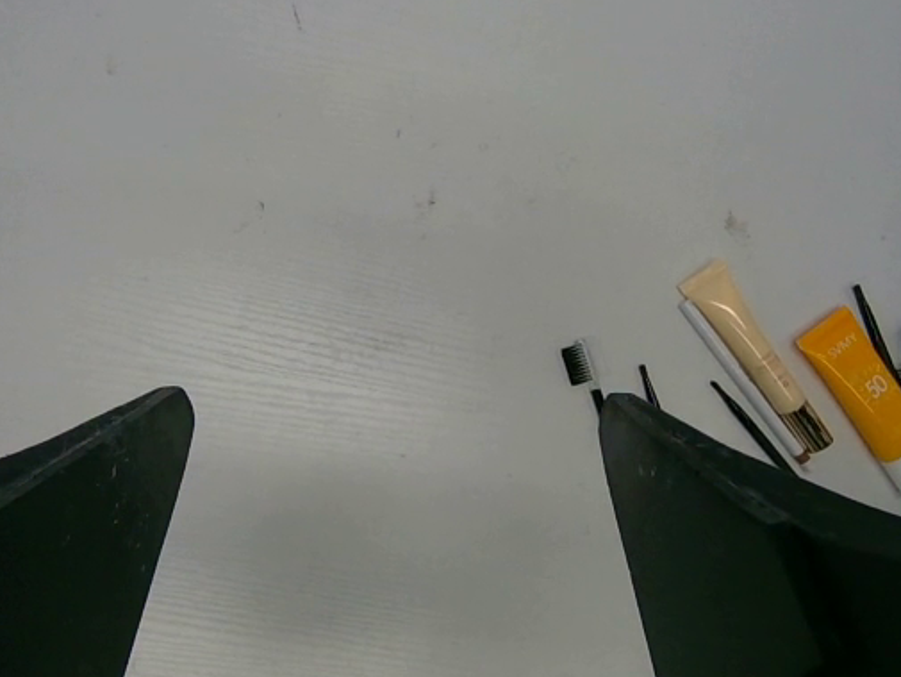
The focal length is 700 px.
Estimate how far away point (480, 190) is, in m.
0.406
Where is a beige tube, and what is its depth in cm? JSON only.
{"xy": [710, 288], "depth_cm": 41.5}
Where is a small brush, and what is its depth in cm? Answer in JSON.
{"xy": [577, 359], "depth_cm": 39.9}
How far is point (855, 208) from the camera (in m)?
0.447
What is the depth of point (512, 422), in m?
0.389
